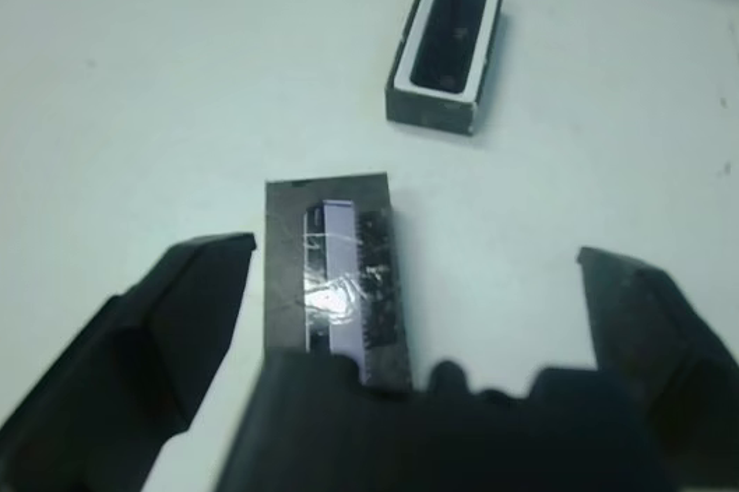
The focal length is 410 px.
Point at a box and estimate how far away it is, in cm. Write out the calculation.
Position in the image: (330, 274)
Edges: (266, 292), (398, 281)
Apparent size = √((398 - 266)² + (292 - 281)²) = 132 px
Actual size ≈ 5.3 cm
Distance from the camera = focal length × actual size / apparent size = 410 × 5.3 / 132 = 16.5 cm
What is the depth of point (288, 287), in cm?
16.5
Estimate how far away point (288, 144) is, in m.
0.223
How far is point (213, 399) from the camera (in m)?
0.174
